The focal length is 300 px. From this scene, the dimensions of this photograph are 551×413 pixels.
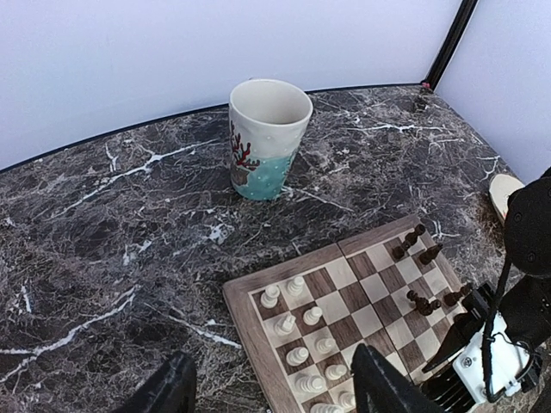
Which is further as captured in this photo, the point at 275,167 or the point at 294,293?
the point at 275,167

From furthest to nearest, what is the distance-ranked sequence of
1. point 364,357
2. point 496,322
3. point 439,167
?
point 439,167 > point 496,322 > point 364,357

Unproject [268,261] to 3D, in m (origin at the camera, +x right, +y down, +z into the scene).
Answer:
(0.000, 0.064, 0.350)

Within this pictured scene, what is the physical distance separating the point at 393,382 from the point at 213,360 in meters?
0.25

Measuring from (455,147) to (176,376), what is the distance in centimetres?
68.0

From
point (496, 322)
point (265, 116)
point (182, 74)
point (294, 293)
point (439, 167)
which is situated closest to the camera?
point (496, 322)

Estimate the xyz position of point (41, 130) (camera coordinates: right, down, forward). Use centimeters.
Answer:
(-38.3, -13.1, 38.6)

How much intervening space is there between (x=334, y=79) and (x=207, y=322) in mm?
572

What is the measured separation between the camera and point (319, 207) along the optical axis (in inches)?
16.05

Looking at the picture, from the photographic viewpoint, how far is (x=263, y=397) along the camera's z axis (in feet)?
0.84

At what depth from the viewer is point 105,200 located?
1.203 feet

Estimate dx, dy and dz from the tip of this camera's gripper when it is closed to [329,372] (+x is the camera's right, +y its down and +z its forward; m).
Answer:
(0.056, 0.104, 0.158)

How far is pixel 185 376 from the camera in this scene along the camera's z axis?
0.244 feet

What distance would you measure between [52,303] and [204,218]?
223 mm

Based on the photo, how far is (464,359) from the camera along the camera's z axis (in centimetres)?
14.1

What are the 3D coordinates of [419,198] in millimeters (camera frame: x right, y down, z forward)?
(251, -16, 447)

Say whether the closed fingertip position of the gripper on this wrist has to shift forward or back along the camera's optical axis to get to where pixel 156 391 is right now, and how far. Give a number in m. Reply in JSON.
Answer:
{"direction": "back", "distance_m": 0.028}

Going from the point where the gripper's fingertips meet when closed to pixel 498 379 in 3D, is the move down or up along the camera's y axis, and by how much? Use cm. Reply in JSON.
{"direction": "down", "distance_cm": 5.5}

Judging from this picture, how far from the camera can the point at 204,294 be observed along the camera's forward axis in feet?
1.03

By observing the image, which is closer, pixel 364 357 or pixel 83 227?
pixel 364 357

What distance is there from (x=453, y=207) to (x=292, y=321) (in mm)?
361

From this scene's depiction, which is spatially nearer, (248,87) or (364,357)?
(364,357)

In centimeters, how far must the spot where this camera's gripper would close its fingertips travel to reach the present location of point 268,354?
19.2

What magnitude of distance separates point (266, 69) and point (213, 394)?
1.736ft

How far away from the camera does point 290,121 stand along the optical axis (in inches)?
13.66

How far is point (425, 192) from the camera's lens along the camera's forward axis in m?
0.46

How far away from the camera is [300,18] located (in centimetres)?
45.7
